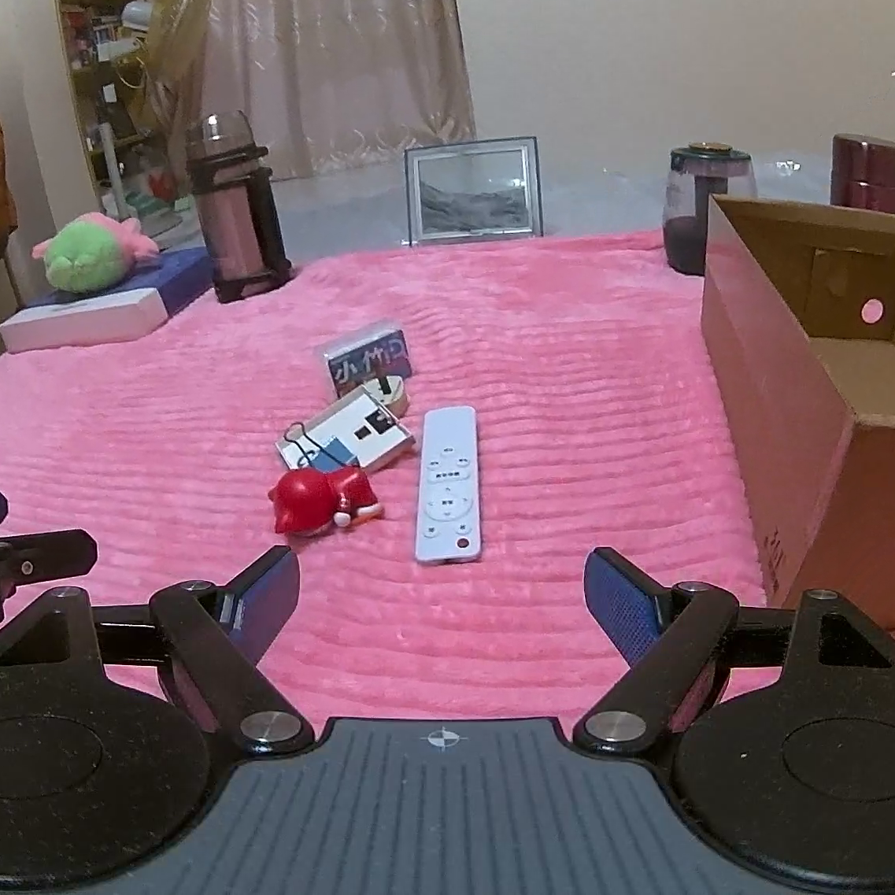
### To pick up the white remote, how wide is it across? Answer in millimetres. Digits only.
39

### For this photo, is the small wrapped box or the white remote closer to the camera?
white remote

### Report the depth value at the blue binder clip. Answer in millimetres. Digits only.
426

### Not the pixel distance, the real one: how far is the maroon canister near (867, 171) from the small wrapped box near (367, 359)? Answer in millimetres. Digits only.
664

